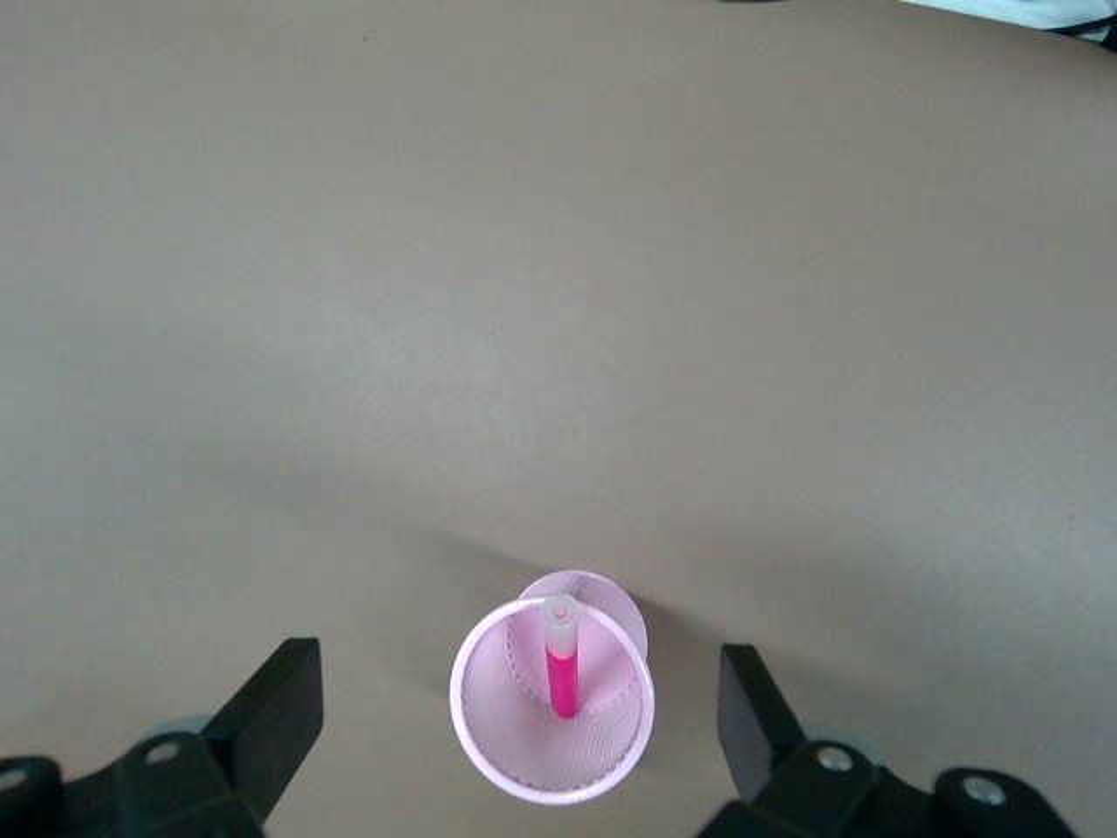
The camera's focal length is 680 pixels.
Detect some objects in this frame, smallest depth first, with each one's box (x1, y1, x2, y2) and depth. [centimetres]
- pink marker: [541, 594, 579, 719], 28.0 cm
- pink mesh cup: [450, 571, 654, 805], 34.9 cm

